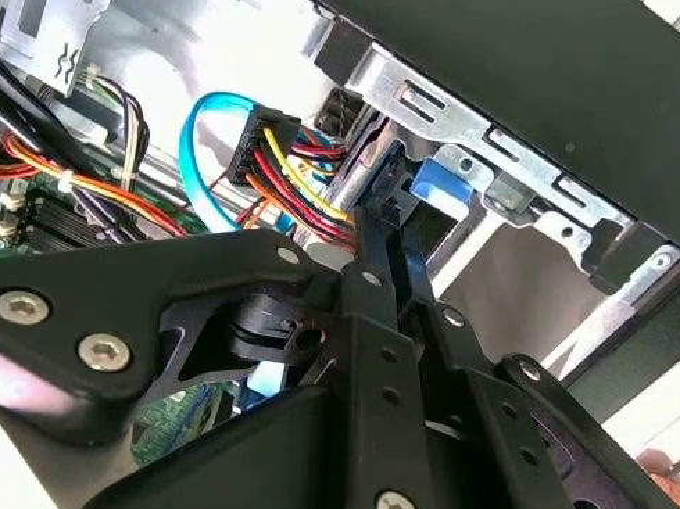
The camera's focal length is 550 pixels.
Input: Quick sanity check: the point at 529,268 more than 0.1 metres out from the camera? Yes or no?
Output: yes
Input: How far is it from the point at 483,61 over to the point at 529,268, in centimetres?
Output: 14.1 centimetres
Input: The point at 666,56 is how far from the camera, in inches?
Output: 4.7 inches
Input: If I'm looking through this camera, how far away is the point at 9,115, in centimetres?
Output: 20.3 centimetres
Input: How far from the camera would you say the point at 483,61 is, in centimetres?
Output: 12.2 centimetres
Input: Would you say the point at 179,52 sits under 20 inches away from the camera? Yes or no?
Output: yes
